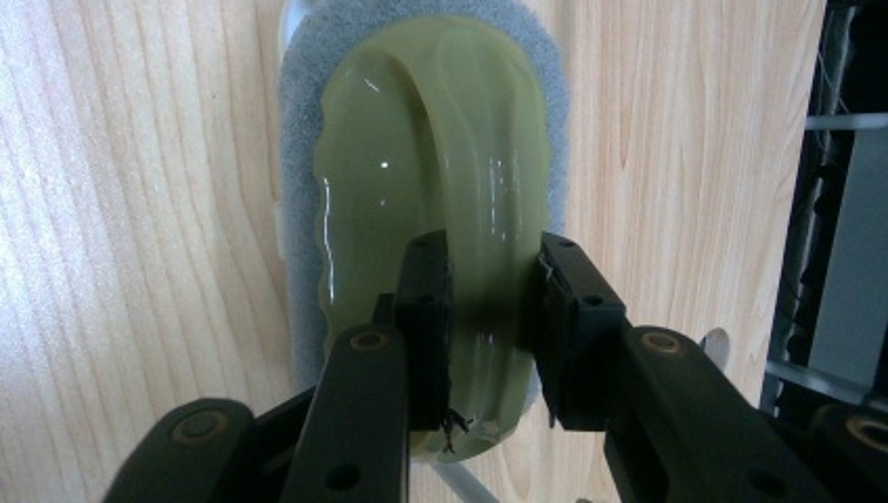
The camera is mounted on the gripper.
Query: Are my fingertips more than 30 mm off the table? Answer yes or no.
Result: yes
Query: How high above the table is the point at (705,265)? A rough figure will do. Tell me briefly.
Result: The point at (705,265) is 0 mm above the table.
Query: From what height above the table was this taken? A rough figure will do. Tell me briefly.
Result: The lens's height over the table is 148 mm.
